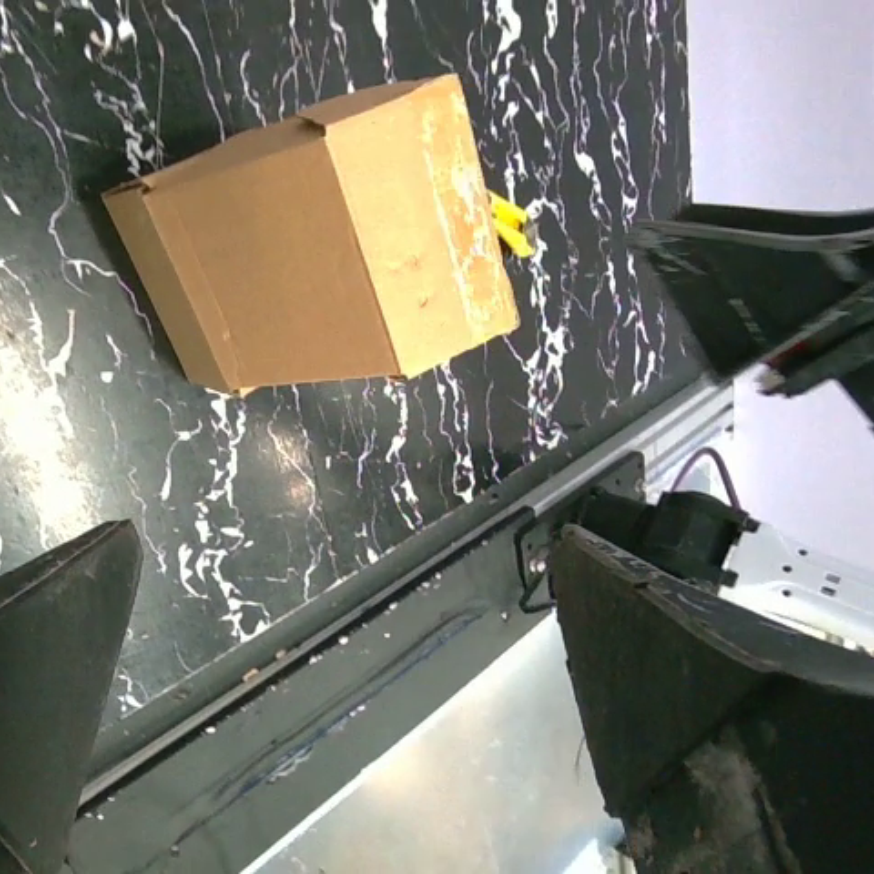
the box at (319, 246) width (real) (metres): 0.113
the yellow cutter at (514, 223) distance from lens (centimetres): 55.2
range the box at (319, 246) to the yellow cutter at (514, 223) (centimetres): 31.2
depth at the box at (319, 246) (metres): 0.290
